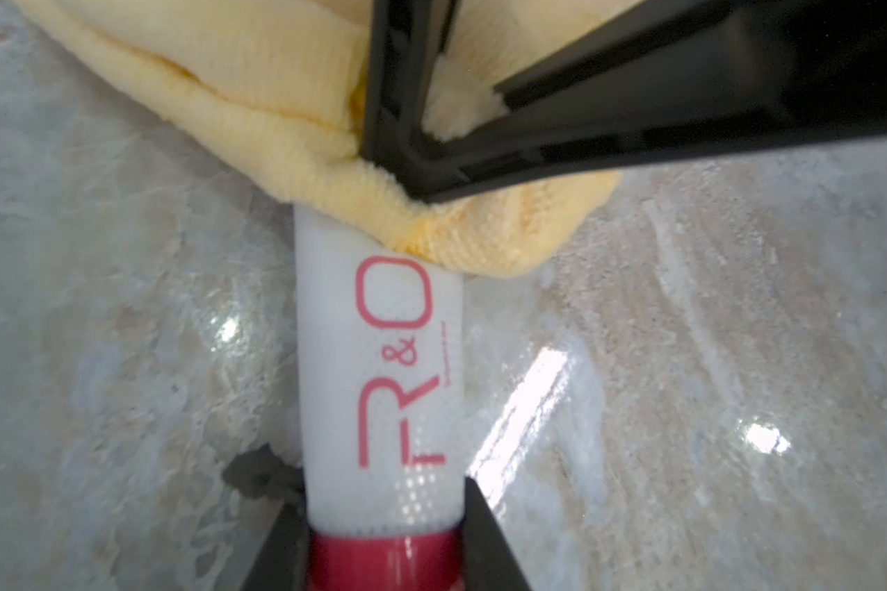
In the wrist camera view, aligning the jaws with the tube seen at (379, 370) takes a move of 0.2 cm left and 3.2 cm up.
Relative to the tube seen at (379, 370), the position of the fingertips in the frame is lower.
